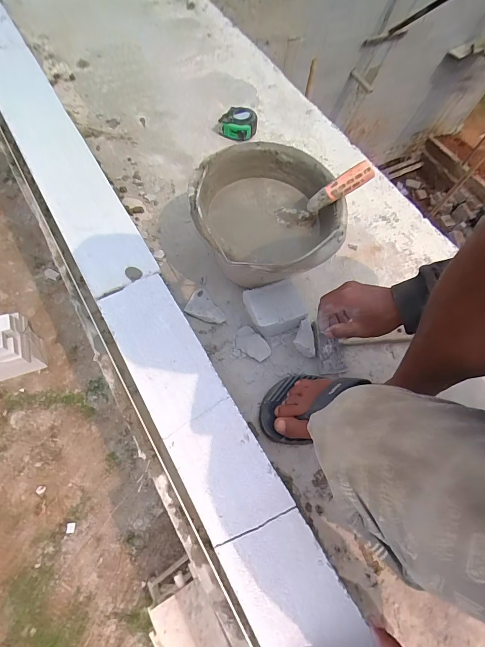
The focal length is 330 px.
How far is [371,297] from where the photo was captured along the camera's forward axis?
439 mm

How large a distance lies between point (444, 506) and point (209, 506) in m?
0.221

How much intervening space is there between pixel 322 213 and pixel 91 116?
2.047 feet

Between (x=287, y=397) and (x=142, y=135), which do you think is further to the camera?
(x=142, y=135)

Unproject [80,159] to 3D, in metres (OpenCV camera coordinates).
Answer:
(-0.266, -0.269, 0.541)

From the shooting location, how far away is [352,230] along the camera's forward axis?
28.54 inches

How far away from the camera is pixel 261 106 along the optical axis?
34.02 inches

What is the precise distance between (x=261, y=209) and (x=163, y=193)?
9.75 inches

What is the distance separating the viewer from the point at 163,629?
2.097m

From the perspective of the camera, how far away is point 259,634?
311mm

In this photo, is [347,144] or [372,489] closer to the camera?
[372,489]

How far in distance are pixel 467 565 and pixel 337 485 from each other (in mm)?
101

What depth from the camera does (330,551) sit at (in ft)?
1.534

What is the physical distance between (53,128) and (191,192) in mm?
270

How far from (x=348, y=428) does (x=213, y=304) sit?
0.364 meters

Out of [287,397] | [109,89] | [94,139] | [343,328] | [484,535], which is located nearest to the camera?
[484,535]

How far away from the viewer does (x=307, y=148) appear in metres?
0.819

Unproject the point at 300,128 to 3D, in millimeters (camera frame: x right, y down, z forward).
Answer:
(149, -496, 839)

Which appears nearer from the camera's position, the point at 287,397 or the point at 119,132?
the point at 287,397

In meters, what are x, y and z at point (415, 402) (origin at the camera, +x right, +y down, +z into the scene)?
(0.154, 0.070, 0.293)

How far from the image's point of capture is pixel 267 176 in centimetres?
59.2

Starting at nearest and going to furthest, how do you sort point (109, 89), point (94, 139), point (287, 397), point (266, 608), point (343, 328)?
point (266, 608) → point (343, 328) → point (287, 397) → point (94, 139) → point (109, 89)

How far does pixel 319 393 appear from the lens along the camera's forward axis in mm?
522
